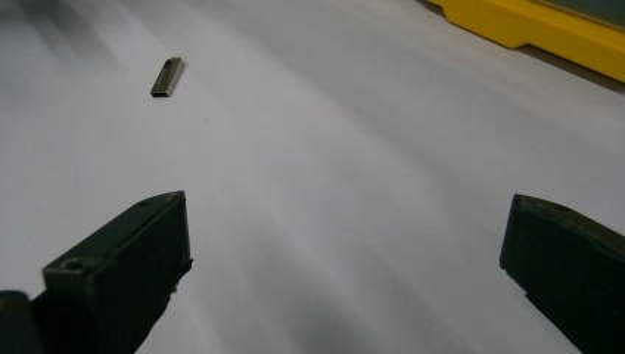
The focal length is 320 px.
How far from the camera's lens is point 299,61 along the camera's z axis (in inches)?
8.83

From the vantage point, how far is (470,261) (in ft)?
0.439

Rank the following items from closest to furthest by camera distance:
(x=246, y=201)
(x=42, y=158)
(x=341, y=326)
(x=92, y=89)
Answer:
(x=341, y=326) < (x=246, y=201) < (x=42, y=158) < (x=92, y=89)

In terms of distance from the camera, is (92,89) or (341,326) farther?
(92,89)

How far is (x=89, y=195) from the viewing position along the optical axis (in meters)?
0.174

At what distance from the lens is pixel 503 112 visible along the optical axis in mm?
180

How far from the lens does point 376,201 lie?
15.5cm

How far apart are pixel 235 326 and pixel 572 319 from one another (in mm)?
109

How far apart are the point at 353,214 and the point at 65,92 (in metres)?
0.227

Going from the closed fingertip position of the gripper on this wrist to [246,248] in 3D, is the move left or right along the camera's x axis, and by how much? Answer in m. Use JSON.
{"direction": "left", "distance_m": 0.039}

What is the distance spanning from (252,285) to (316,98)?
0.389 ft

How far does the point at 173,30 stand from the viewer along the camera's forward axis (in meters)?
0.265

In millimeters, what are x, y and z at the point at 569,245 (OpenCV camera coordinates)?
(55, 15, 68)

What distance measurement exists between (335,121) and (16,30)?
317mm

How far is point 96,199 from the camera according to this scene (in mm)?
171

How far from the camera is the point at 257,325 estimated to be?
0.418 ft

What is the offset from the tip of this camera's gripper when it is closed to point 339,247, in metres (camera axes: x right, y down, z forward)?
(0.004, 0.025, 0.031)

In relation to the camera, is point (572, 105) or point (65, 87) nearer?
point (572, 105)

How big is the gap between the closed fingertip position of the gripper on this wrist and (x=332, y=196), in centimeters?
4.6

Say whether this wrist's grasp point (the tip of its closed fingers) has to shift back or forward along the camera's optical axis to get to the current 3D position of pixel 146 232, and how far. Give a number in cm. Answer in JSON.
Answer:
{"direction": "back", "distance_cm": 4.6}

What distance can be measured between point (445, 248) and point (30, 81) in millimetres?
309

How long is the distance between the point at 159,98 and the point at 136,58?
0.060 meters

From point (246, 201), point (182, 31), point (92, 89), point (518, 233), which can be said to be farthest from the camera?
point (182, 31)

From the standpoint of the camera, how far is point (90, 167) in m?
0.185

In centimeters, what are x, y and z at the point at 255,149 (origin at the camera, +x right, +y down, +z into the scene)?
(-3.2, -1.5, 18.1)

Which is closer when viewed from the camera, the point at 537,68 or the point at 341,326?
the point at 341,326

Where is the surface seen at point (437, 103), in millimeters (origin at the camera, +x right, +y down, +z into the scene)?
(74, -43, 188)
